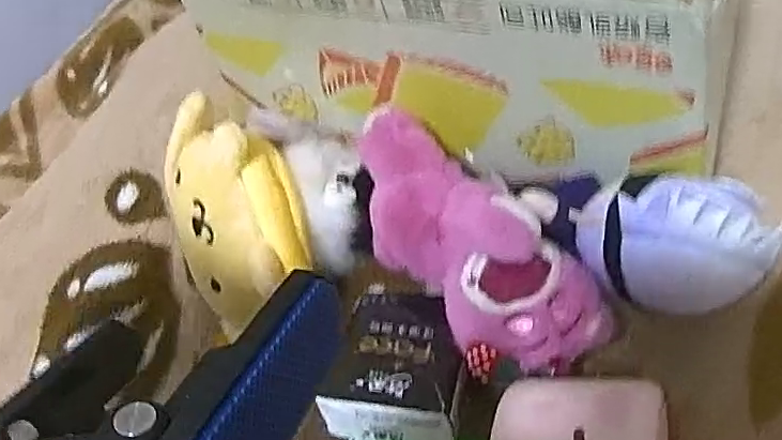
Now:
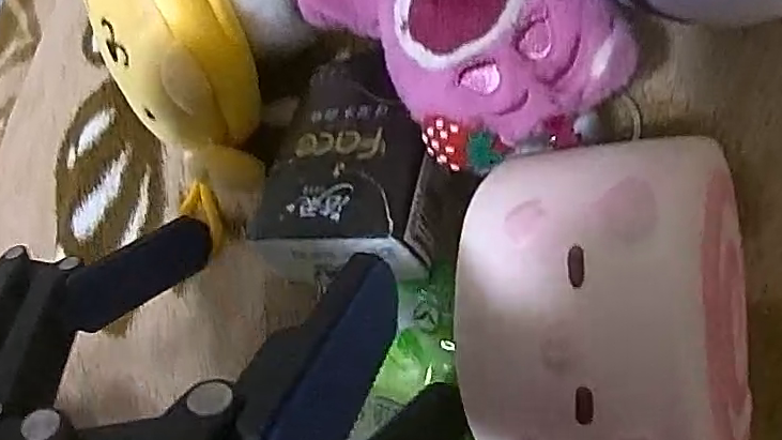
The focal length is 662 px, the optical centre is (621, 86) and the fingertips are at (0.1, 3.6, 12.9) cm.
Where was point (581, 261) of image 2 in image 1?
[582, 438]
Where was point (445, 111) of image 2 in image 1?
[490, 340]
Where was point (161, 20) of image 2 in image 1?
[251, 220]
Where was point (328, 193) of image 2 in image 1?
[392, 378]
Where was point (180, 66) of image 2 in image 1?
[263, 259]
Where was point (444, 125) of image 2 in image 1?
[486, 349]
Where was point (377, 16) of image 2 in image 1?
[445, 270]
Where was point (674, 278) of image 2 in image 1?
out of view
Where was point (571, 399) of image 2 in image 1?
out of view
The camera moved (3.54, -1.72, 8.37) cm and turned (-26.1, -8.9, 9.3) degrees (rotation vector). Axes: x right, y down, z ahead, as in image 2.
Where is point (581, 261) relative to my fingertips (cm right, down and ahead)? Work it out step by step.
In image 1: (582, 438)
Lens distortion: too large to triangulate
Depth by eye: about 11.7 cm
Right of the camera = (x - centre x) * depth / focal length = (581 - 621) * 11.7 / 662 = -0.7 cm
Down from the camera = (y - centre y) * depth / focal length = (261 - 86) * 11.7 / 662 = 3.1 cm
Offset = (right, down, depth) - fingertips = (-0.7, 3.1, 11.7) - (0.1, 3.6, 12.9) = (-0.8, -0.5, -1.2) cm
Between the fingers? yes
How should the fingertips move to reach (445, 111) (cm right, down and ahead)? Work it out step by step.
In image 1: (490, 340)
Lens distortion: significant, but it mostly cancels in the depth
Without the rotation = (490, 340) rotated by (26.1, 8.9, -9.3) degrees = (616, 34)
Disparity in x = 616 - 445 = 171 px
Pixels from centre = 616 - 621 = -5 px
Depth = (focal length * move right - pixels from centre * move ahead) / disparity = (662 * 3.54 - (-5) * 8.37) / 171 = (2343.48 - (-41.85)) / 171 = 2385.33 / 171 = 13.9 cm
Right of the camera = (x - centre x) * depth / focal length = (445 - 621) * 13.9 / 662 = -3.7 cm
Down from the camera = (y - centre y) * depth / focal length = (111 - 86) * 13.9 / 662 = 0.5 cm
Offset = (right, down, depth) - fingertips = (-3.7, 0.5, 13.9) - (0.1, 3.6, 12.9) = (-3.8, -3.1, 1.0) cm
Between the fingers? no
